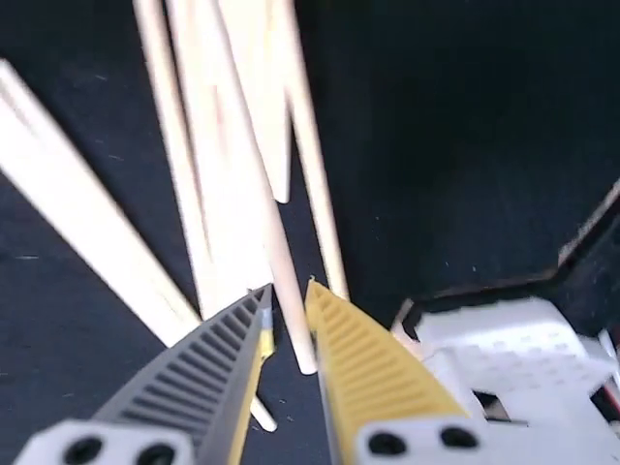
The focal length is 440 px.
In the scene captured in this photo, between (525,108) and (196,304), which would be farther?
(196,304)

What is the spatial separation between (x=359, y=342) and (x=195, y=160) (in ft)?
0.280

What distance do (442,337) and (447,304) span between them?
0.016 metres

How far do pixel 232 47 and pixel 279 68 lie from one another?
15 millimetres

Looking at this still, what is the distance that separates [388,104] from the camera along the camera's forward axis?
14.7 cm

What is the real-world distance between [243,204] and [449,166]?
2.98 inches

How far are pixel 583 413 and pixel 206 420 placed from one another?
0.176 meters

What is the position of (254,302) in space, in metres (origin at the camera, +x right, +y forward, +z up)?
(-0.012, 0.120, -0.021)

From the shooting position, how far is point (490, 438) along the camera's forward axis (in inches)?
2.84

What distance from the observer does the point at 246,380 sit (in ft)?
0.327

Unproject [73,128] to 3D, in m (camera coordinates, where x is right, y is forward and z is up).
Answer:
(-0.074, 0.146, 0.032)

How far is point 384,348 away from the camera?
0.100 m

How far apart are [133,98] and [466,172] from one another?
11.8 centimetres

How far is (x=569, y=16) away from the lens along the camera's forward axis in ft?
0.448

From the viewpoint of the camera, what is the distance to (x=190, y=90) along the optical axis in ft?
0.459

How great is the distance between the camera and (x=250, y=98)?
0.469 feet

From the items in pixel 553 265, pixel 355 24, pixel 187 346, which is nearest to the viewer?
pixel 187 346

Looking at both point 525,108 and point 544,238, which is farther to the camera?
point 544,238

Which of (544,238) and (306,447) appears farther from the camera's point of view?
(306,447)

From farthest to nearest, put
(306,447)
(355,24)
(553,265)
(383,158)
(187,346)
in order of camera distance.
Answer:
(306,447) → (553,265) → (383,158) → (355,24) → (187,346)

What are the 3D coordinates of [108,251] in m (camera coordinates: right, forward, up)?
(-0.072, 0.167, -0.009)

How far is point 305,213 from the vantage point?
0.165 metres

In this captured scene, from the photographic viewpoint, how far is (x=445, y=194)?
16.4 centimetres
